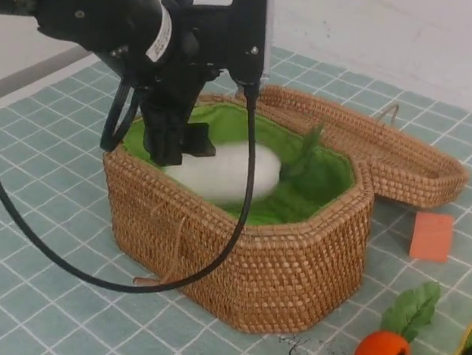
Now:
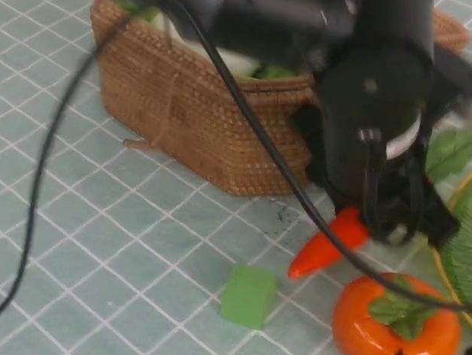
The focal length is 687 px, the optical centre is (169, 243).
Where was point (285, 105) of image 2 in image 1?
[290, 249]
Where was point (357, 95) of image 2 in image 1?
moved
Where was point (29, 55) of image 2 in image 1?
[45, 192]
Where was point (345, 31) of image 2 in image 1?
moved
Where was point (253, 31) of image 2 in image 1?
moved
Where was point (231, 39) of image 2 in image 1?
moved
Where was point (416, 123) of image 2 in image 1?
moved
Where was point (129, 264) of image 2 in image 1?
out of view
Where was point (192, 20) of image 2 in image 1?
moved
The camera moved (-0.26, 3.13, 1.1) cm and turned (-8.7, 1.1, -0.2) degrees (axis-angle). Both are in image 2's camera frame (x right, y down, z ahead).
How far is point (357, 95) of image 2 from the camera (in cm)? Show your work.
In image 1: it moved, so can't triangulate
Depth ≈ 33.3 cm
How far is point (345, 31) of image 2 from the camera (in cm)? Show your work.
In image 1: it moved, so can't triangulate
Depth ≈ 31.9 cm
